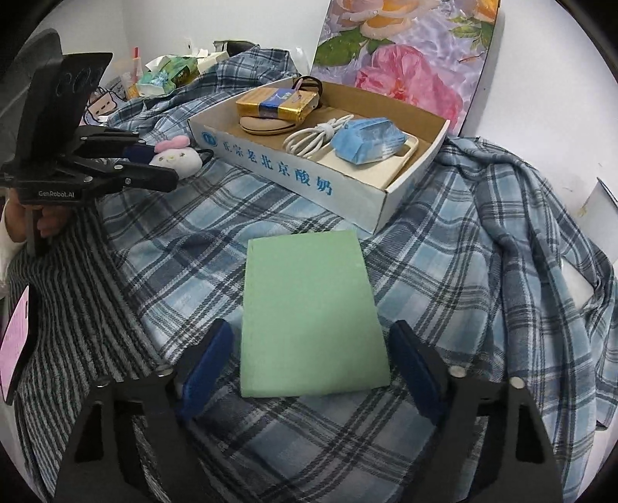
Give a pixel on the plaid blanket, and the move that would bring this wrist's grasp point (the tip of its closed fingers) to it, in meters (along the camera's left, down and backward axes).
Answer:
(444, 247), offset (-0.097, -0.045, -0.022)

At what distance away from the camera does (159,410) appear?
0.050 m

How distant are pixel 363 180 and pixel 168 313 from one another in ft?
0.579

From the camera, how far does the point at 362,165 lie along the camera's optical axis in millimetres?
201

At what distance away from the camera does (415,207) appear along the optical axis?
17.0 centimetres

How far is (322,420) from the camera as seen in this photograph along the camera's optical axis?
0.089 metres

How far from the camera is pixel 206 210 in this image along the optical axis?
0.578ft

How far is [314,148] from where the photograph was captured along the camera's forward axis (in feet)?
0.654

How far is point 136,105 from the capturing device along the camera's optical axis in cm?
33.6

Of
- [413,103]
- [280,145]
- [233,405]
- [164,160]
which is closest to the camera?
[233,405]

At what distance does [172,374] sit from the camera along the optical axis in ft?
0.222

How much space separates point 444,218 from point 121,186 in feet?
0.816

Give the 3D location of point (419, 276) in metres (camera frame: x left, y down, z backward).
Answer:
(-0.070, 0.011, -0.139)

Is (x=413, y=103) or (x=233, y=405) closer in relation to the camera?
(x=233, y=405)

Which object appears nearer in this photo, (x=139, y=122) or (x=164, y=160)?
(x=164, y=160)

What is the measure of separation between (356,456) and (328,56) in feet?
1.662

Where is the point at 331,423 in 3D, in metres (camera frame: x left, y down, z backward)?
(-0.011, 0.074, -0.089)

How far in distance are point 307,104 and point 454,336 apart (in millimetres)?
256

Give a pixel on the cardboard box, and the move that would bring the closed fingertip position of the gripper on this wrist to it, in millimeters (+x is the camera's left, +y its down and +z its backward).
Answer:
[301, 182], offset (6, -93, -38)
